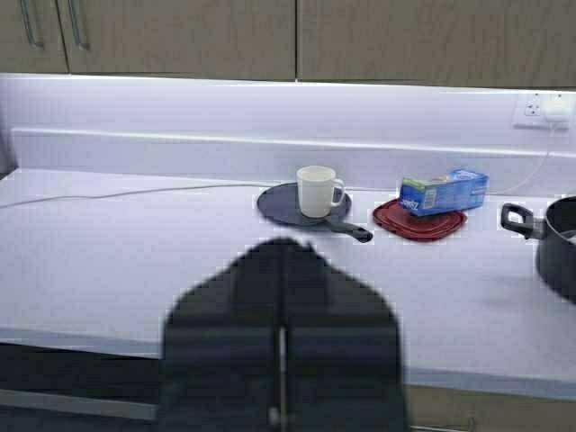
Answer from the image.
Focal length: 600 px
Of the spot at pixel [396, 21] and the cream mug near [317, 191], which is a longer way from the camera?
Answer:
The cream mug near [317, 191]
